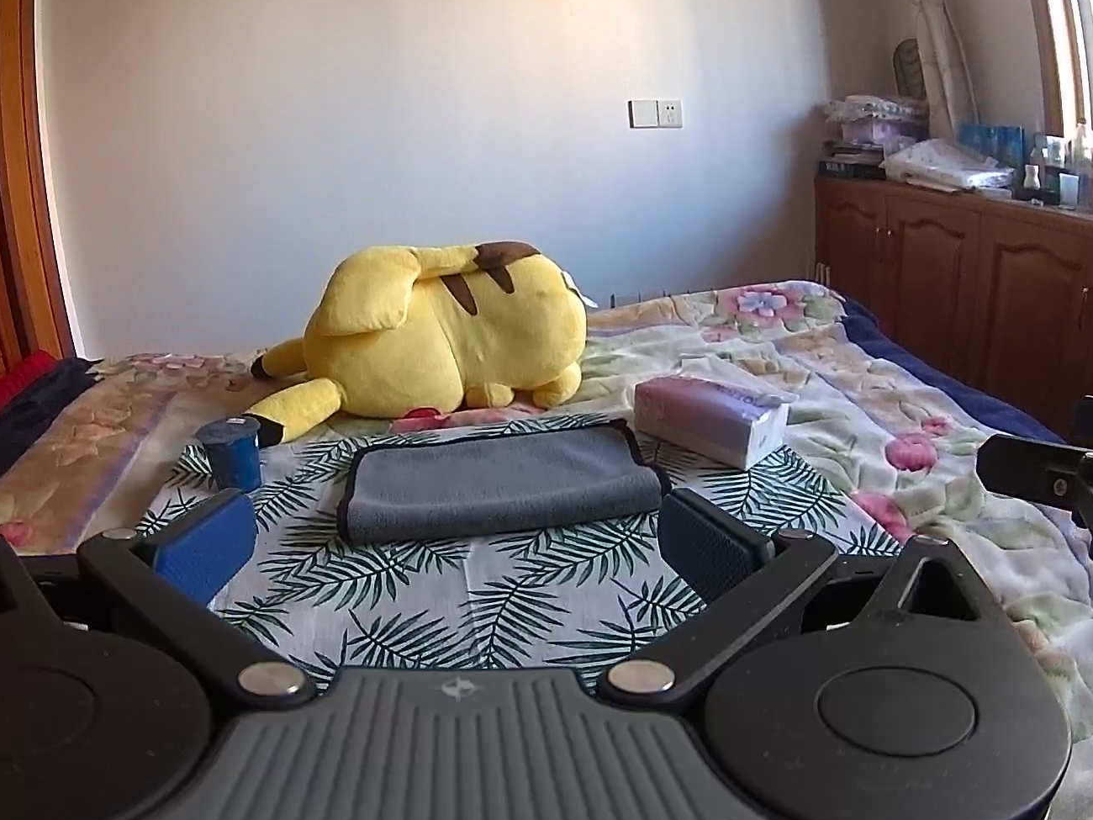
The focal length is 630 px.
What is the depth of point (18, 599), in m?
0.066
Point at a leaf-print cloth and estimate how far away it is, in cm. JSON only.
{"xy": [437, 592], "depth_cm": 45.1}
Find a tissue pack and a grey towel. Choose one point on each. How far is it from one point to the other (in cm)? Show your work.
Tissue pack: pixel (711, 420), depth ≈ 60.2 cm
Grey towel: pixel (501, 483), depth ≈ 58.6 cm
Offset across the image ≈ 22.4 cm
Depth offset = 60.2 − 58.6 = 1.6 cm
Distance = √(offset across the image² + depth offset²) = √(22.4² + 1.6²) = 22.5 cm
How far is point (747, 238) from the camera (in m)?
1.868
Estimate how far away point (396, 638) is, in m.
0.404
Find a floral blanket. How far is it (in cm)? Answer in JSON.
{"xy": [875, 407], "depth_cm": 70.9}
